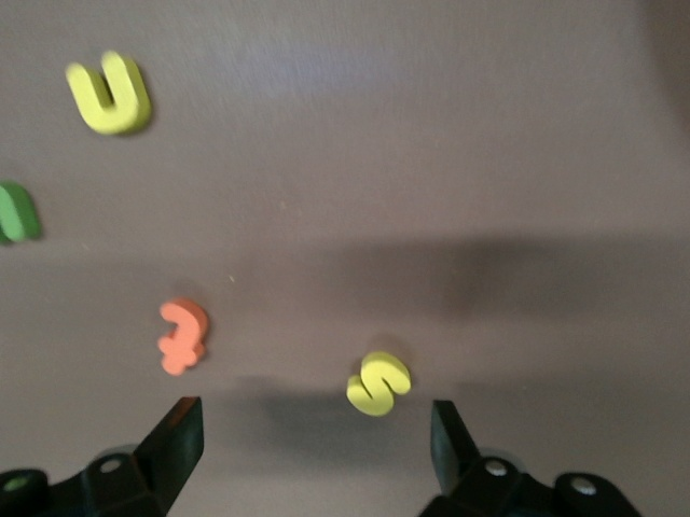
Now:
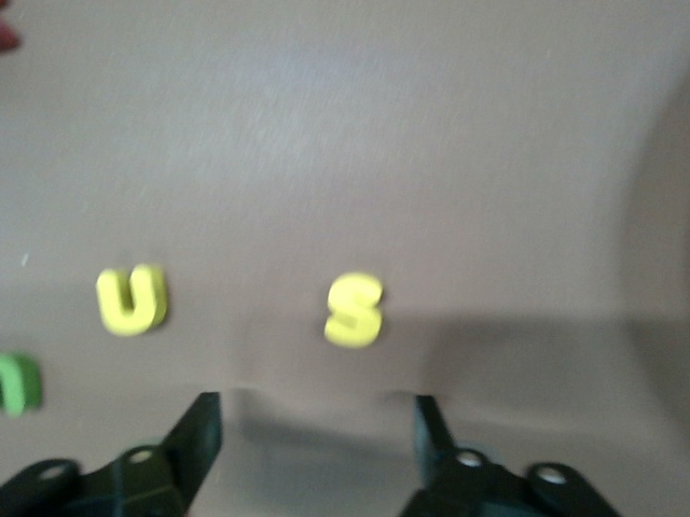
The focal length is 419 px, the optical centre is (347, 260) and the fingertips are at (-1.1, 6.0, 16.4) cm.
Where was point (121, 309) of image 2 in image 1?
[100, 106]
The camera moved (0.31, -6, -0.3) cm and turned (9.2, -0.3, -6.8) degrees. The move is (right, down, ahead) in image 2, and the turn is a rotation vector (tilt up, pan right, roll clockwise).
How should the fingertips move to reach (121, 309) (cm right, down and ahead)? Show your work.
Same point in image 1: (100, 106)
Lens distortion: small
With the camera's turn undone = (100, 106) rotated by (-9.2, 0.3, 6.8) degrees = (130, 153)
Disparity in y = 153 − 309 = -156 px
Pixels from centre = 153 − 260 = -107 px
Depth = (focal length × move down − pixels from centre × move ahead) / disparity = (419 × (-6) − (-107) × (-0.3)) / (-156) = (-2514 − 32.1) / (-156) = -2546.1 / (-156) = 16.3 cm
Right of the camera = (x − centre x) × depth / focal length = (121 − 347) × 16.3 / 419 = -8.8 cm
Down from the camera = (y − centre y) × depth / focal length = (309 − 260) × 16.3 / 419 = 1.9 cm
From the fingertips = (right, down, depth) − fingertips = (-8.8, 1.9, 16.3) − (-1.1, 6.0, 16.4) = (-7.7, -4.1, -0.1) cm
Would the fingertips close on that exact spot? no
